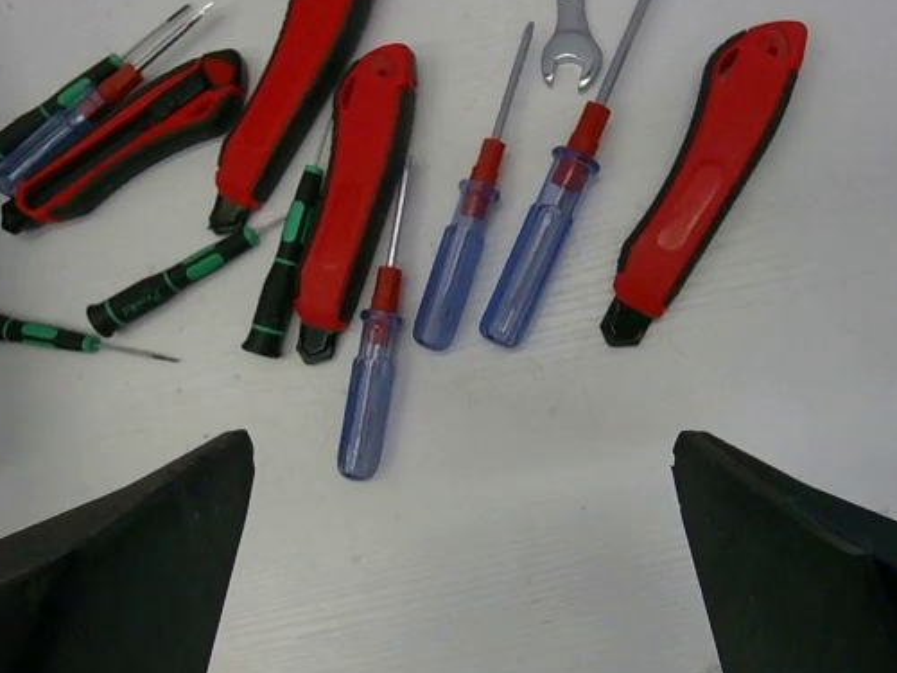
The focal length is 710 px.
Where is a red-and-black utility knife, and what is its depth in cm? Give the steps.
Position in the image: (752, 72)
Edges: (626, 344), (776, 22)
Size in the image = √((776 − 626)² + (344 − 22)²) = 355 px
Actual size ≈ 15.4 cm
Distance = focal length × actual size ÷ size in the image = 710 × 15.4 ÷ 355 = 30.8 cm
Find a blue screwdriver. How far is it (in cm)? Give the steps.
Position in the image: (461, 248)
Edges: (428, 347), (534, 29)
Size in the image = √((534 − 428)² + (347 − 29)²) = 335 px
Actual size ≈ 16.4 cm
Distance = focal length × actual size ÷ size in the image = 710 × 16.4 ÷ 335 = 34.8 cm
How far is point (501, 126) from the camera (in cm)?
34.1
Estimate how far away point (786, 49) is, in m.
0.30
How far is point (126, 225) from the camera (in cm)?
38.0
